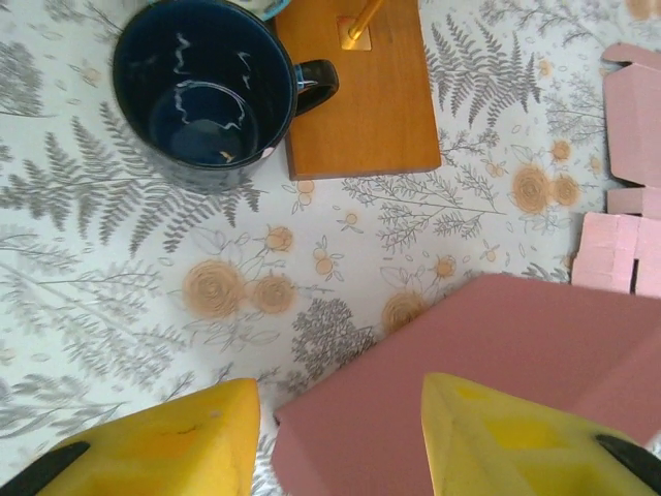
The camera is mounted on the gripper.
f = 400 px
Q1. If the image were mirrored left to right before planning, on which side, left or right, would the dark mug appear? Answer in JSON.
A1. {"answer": "right"}

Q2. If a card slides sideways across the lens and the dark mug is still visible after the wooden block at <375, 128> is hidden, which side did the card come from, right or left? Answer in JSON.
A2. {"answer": "right"}

